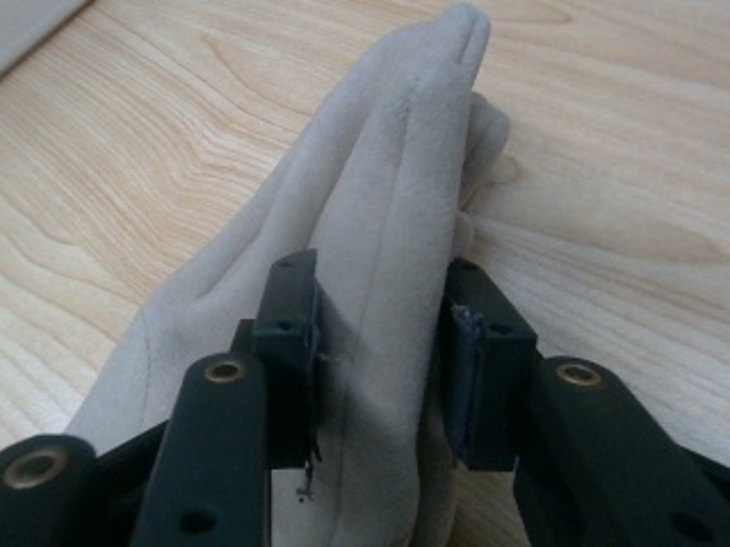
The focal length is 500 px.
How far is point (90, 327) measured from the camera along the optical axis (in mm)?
140

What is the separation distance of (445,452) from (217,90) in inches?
5.94

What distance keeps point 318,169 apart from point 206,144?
6.8 centimetres

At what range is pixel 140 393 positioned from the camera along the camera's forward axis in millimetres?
110

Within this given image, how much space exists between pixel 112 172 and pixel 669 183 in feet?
0.563

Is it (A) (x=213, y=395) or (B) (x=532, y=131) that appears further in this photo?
(B) (x=532, y=131)

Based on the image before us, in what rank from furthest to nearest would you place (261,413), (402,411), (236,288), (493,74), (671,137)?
1. (493,74)
2. (671,137)
3. (236,288)
4. (402,411)
5. (261,413)

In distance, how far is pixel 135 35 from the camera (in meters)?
0.203

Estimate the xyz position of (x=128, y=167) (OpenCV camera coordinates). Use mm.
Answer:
(-83, -37, 168)

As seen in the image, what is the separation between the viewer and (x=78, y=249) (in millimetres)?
154

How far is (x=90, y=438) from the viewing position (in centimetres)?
10.4

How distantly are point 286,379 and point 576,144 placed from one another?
0.113 metres

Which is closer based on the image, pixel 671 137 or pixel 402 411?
pixel 402 411

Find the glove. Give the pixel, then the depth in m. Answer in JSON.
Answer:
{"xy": [411, 147], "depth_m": 0.082}

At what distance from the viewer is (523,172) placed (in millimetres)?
143

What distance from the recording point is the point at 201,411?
0.197ft

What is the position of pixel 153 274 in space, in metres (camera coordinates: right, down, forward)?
(-0.064, 0.000, 0.146)

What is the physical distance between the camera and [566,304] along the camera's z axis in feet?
0.405
